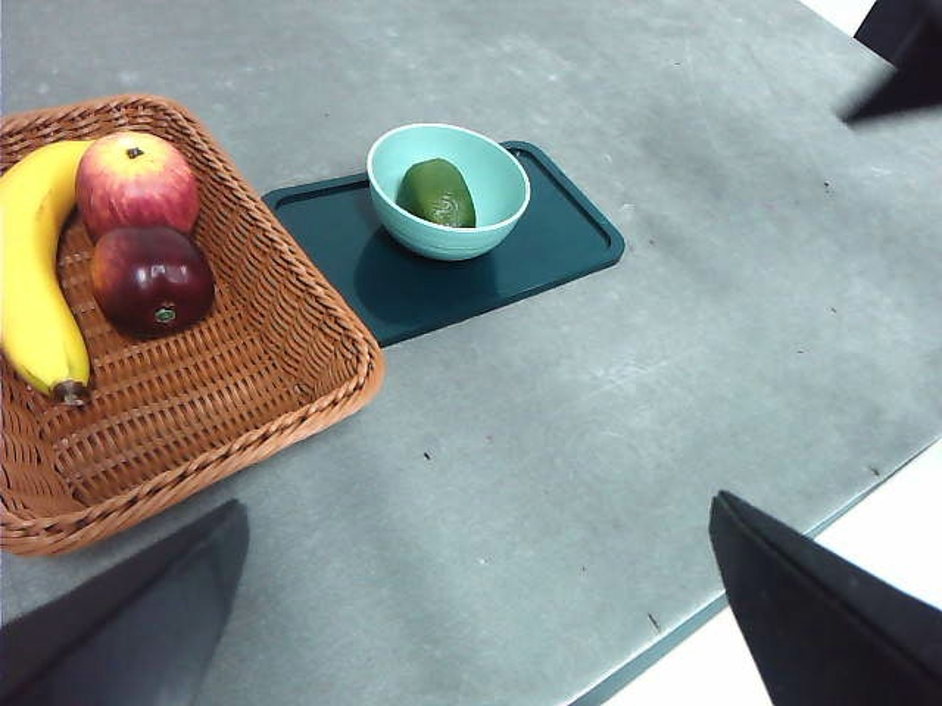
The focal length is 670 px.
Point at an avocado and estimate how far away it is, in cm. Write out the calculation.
Pixel: (439, 194)
Endpoints: (401, 179), (471, 202)
Apparent size = sqrt((471 - 401)^2 + (202 - 179)^2) = 74 px
True size ≈ 5.7 cm
Distance = focal length * true size / apparent size = 670 * 5.7 / 74 = 51.6 cm
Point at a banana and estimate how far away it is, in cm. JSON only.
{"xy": [37, 278], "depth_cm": 36.6}
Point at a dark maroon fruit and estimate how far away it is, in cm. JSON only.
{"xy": [149, 278], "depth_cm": 36.6}
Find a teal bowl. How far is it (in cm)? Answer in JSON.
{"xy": [445, 246], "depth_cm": 46.5}
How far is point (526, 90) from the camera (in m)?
0.684
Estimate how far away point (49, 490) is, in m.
0.327
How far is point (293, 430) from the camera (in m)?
0.331
